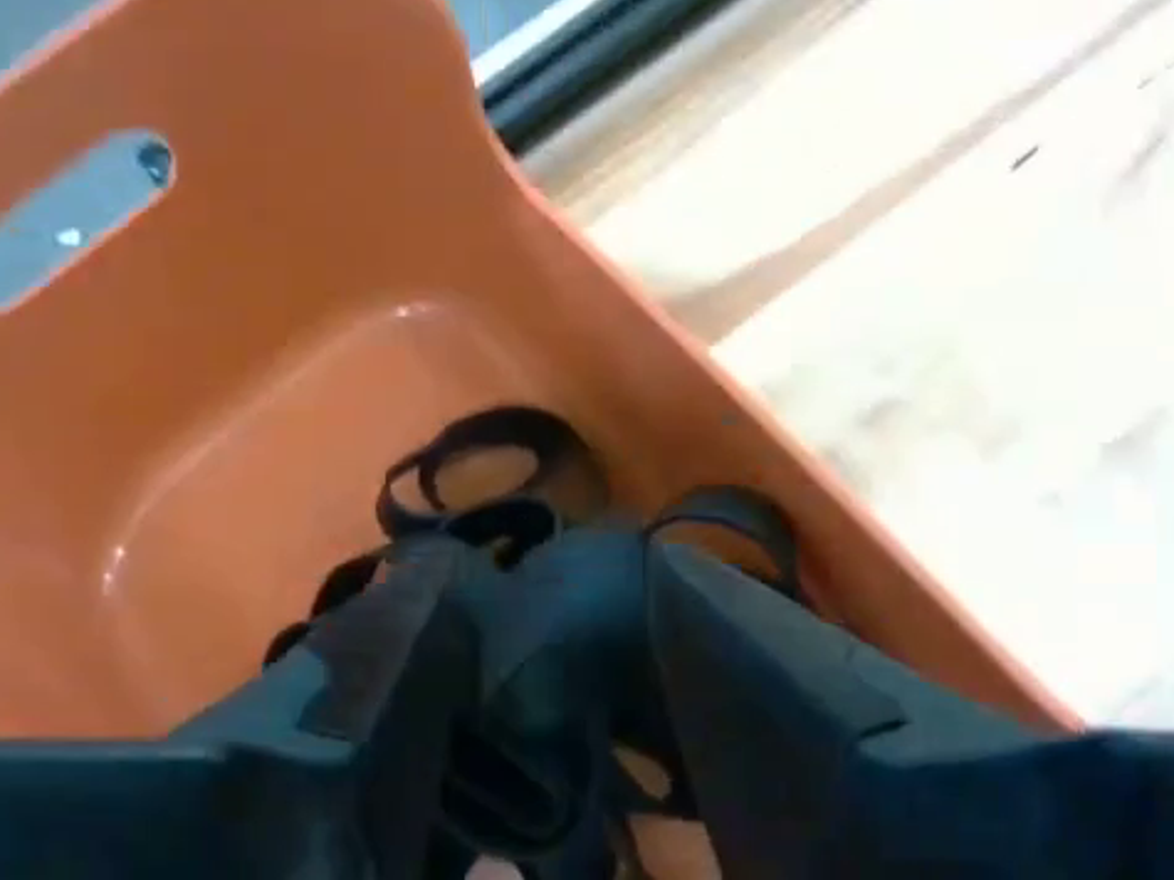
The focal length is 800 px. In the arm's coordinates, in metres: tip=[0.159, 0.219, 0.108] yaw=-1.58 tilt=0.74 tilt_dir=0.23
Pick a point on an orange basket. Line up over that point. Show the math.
Orange basket: at (35, 498)
Going straight down, the gripper lands at: (605, 639)
Gap right in the picture ≈ -0.153 m
Gap up in the picture ≈ 0.044 m
Picture right, in the arm's axes = (cos(yaw), sin(yaw)) = (cos(-1.58), sin(-1.58)) = (-0.009, -1.000)
Picture up, in the arm's axes = (-sin(yaw), cos(yaw)) = (1.000, -0.009)
Move = gap right * picture right + gap up * picture up = -0.153 * (-0.009, -1.000) + 0.044 * (1.000, -0.009) = (0.045, 0.153) m
Target = tip + move = (0.159, 0.219) + (0.045, 0.153) = (0.204, 0.372) m
Length of the move = sqrt(0.045^2 + 0.153^2) = 0.159 m
Lined up already (within 0.02 m)? 0.159 >= 0.02, so no
